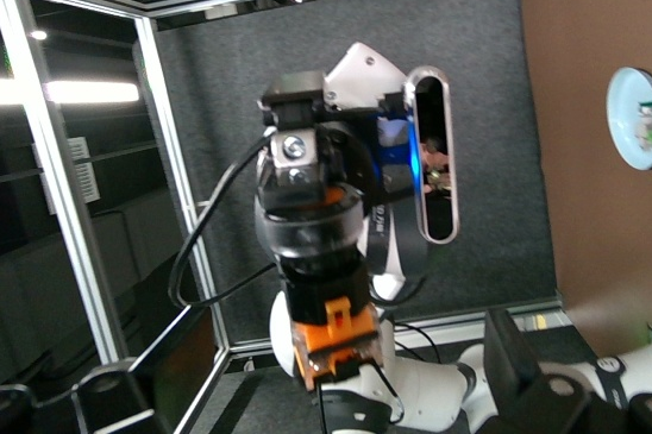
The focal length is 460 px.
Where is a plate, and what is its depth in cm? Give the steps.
Position in the image: (635, 101)
Opposite edges: (638, 69), (638, 169)
Size in the image = 169 - 69 = 100 px
True size ≈ 18.3 cm
Depth = focal length * true size / size in the image = 460 * 18.3 / 100 = 84.2 cm
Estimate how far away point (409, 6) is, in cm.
150.0
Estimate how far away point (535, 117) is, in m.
1.492
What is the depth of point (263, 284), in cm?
162.5
